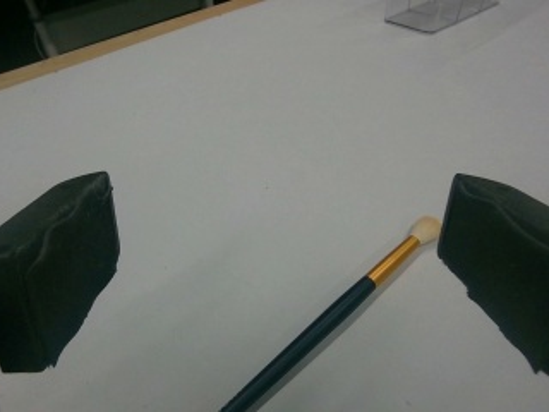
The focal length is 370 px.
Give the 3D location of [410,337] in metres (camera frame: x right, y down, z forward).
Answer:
(0.055, 0.054, 0.155)

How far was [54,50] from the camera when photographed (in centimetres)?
143.5

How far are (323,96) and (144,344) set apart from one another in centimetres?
22.5

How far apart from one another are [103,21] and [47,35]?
0.26m

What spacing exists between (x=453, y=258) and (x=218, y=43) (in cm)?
36.5

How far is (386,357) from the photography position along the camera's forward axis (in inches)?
5.85

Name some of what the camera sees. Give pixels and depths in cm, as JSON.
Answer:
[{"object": "brush", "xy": [337, 313], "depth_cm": 15.8}]

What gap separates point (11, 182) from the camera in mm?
235

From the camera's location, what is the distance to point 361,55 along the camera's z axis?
1.152 ft

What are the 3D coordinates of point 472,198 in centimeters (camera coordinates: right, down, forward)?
(4.3, -0.2, 8.3)

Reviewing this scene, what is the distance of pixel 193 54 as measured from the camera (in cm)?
37.2

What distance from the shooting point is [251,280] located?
0.18m

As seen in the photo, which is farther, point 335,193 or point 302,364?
point 335,193

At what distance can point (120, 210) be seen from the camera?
21.3 cm

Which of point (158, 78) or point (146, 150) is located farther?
point (158, 78)

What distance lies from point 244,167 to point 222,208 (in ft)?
0.13

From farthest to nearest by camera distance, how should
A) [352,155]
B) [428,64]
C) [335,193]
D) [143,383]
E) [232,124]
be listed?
1. [428,64]
2. [232,124]
3. [352,155]
4. [335,193]
5. [143,383]

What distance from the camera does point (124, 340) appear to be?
15.6cm
